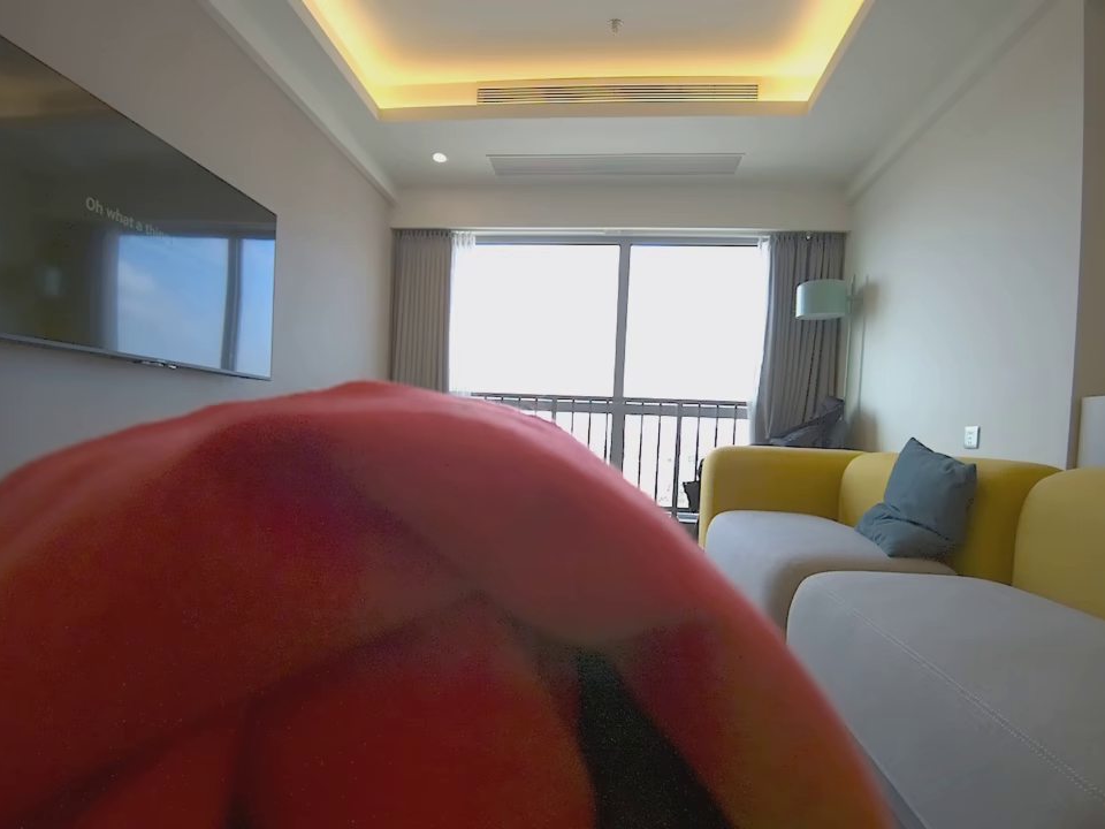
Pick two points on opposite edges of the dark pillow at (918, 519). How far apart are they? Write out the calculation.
True span ≈ 33.0 cm
Opposite edges: (896, 556), (955, 460)
Span in pixels = √((955 − 896)² + (556 − 460)²) = 113 px
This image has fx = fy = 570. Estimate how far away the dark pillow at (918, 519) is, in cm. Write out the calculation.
Distance from the camera = focal length × true span ÷ span in pixels = 570 × 33.0 ÷ 113 = 166.5 cm
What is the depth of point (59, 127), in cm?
146.6
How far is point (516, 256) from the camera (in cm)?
400.6
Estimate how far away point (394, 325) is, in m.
3.727
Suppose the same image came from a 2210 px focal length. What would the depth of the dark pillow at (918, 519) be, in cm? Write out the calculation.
Distance from the camera = focal length × true span ÷ span in pixels = 2210 × 33.0 ÷ 113 = 645.4 cm
